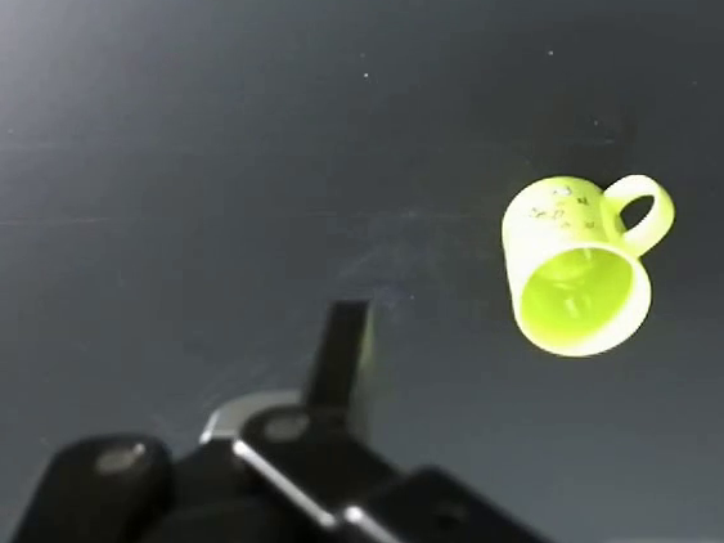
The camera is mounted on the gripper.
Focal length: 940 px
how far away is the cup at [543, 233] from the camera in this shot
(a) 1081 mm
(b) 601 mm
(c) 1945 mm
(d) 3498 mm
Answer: (b) 601 mm
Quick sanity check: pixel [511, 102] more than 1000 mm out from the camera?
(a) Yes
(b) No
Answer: (b) No
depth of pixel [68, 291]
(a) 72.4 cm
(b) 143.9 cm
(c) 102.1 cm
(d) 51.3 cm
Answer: (a) 72.4 cm
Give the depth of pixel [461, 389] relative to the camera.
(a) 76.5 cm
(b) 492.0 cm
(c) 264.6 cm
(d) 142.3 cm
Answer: (a) 76.5 cm
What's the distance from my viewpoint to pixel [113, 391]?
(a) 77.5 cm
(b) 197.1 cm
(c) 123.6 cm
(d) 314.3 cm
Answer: (a) 77.5 cm
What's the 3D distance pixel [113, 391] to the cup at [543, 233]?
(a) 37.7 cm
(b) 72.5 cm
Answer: (a) 37.7 cm
